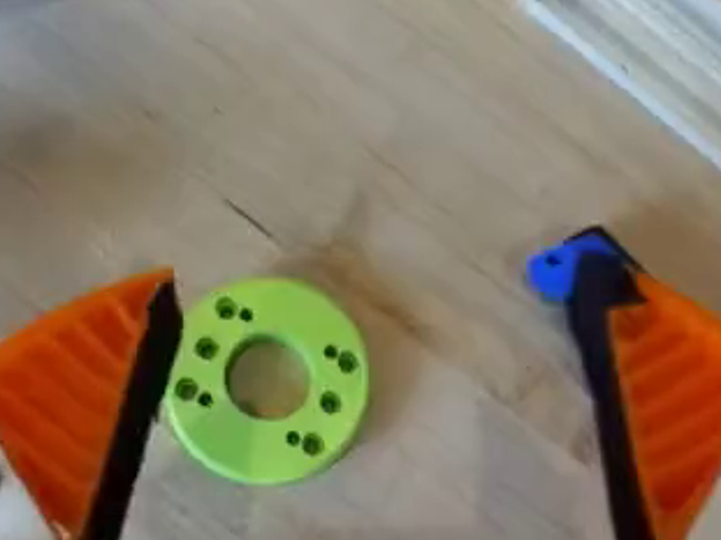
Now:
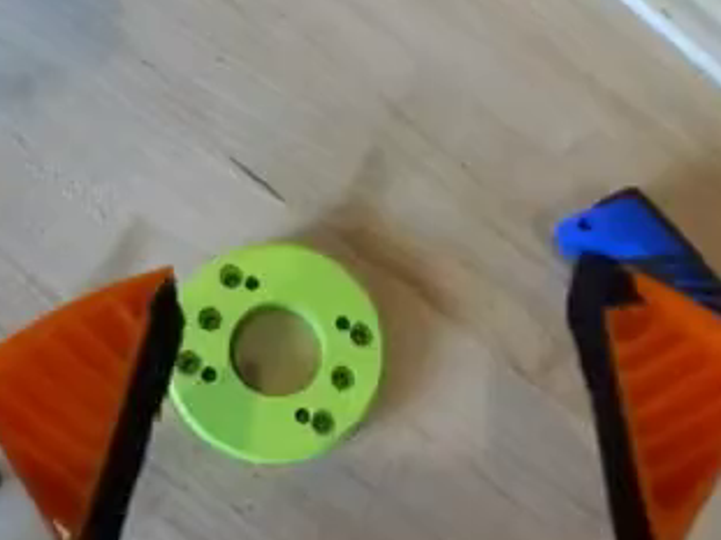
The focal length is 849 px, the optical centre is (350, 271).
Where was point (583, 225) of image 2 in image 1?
[551, 261]
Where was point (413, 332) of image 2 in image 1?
[397, 362]
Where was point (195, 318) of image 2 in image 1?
[193, 344]
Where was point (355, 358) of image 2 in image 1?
[342, 384]
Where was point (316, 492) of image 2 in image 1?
[306, 511]
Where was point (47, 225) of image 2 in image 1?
[54, 263]
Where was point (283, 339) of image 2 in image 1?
[275, 367]
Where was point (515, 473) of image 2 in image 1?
[494, 493]
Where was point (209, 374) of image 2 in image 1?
[206, 399]
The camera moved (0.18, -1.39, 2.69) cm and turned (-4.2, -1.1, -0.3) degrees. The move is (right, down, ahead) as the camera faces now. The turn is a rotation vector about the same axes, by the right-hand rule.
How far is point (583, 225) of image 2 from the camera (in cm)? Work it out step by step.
In image 1: (551, 261)
Lens distortion: small
With the camera's turn undone = (551, 261) rotated by (4.2, 1.1, 0.3) degrees = (569, 199)
Disparity in y = 199 − 225 = -26 px
Pixels from centre = 199 − 271 = -72 px
Depth = (focal length × move down − pixels from centre × move ahead) ÷ disparity = (849 × (-1.39) − (-72) × 2.69) ÷ (-26) = (-1180.11 − (-193.68)) ÷ (-26) = -986.43 ÷ (-26) = 37.9 cm
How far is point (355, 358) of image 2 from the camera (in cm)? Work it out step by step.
In image 1: (342, 384)
Lens distortion: small
With the camera's turn undone = (342, 384) rotated by (4.2, 1.1, 0.3) degrees = (358, 321)
Disparity in y = 321 − 358 = -37 px
Pixels from centre = 321 − 271 = 50 px
Depth = (focal length × move down − pixels from centre × move ahead) ÷ disparity = (849 × (-1.39) − 50 × 2.69) ÷ (-37) = (-1180.11 − 134.5) ÷ (-37) = -1314.61 ÷ (-37) = 35.5 cm
